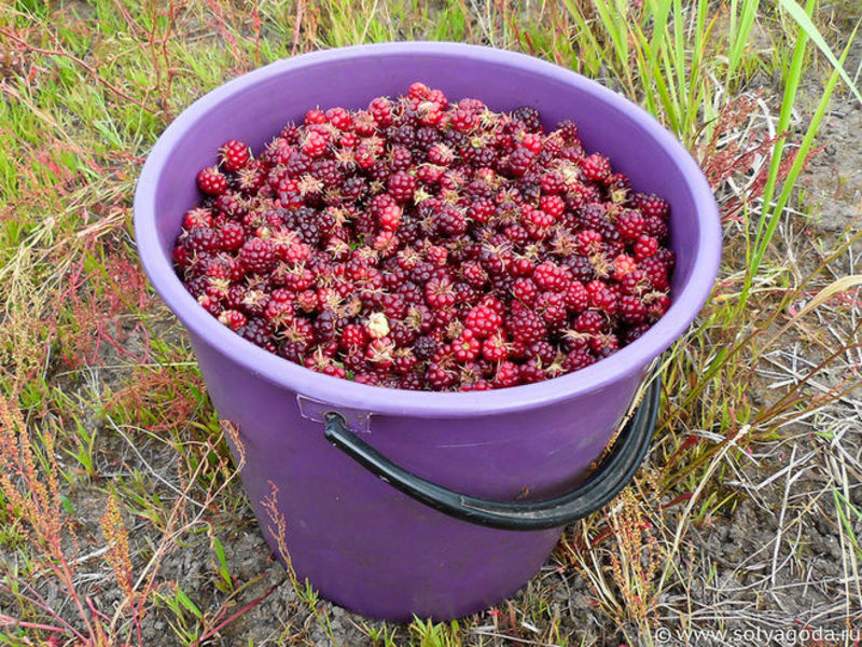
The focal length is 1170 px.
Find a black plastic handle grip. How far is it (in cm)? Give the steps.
Location: (516, 511)
Edge pixels: (332, 443), (636, 469)
Size in pixels = sqrt((636 - 332)**2 + (469 - 443)**2) = 305 px
Actual size ~ 14.9 cm
Depth = focal length * actual size / size in pixels = 1170 * 14.9 / 305 = 57.2 cm
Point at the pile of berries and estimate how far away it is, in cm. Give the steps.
Location: (428, 247)
Edge pixels: (182, 230), (669, 260)
Size in pixels = sqrt((669 - 182)**2 + (260 - 230)**2) = 488 px
Actual size ~ 25.9 cm
Depth = focal length * actual size / size in pixels = 1170 * 25.9 / 488 = 62.1 cm
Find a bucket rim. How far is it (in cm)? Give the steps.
Location: (427, 399)
Edge pixels: (138, 239), (715, 270)
Size in pixels = sqrt((715 - 138)**2 + (270 - 239)**2) = 578 px
Actual size ~ 26.8 cm
Depth = focal length * actual size / size in pixels = 1170 * 26.8 / 578 = 54.2 cm
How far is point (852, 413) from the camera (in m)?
0.785
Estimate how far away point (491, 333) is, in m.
0.583
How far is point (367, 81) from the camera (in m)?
0.705
